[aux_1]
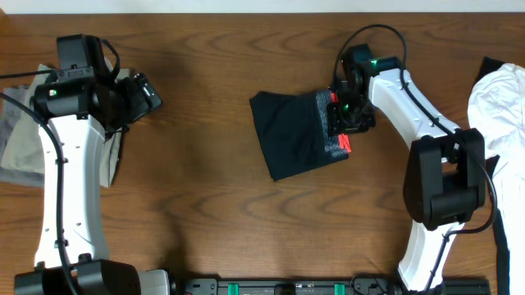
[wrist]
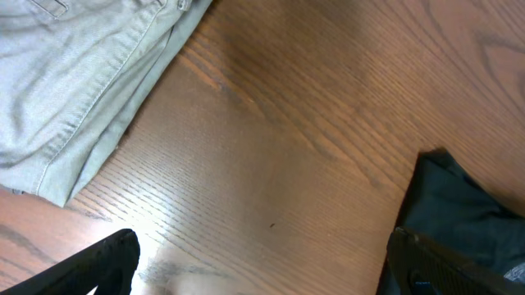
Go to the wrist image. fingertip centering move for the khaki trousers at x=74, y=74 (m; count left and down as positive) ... [+0.153, -0.032]
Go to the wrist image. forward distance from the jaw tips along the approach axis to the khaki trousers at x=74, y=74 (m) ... 0.146
